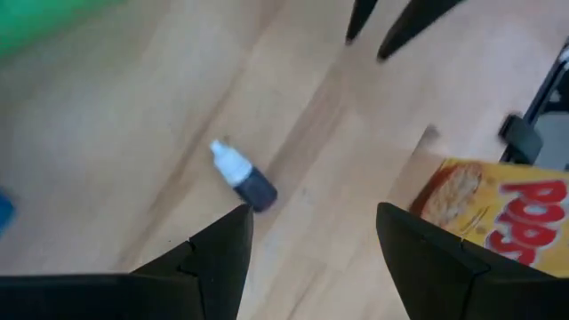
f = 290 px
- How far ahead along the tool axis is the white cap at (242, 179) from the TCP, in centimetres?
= 5.3
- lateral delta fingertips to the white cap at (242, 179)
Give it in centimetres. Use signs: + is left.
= +3.5
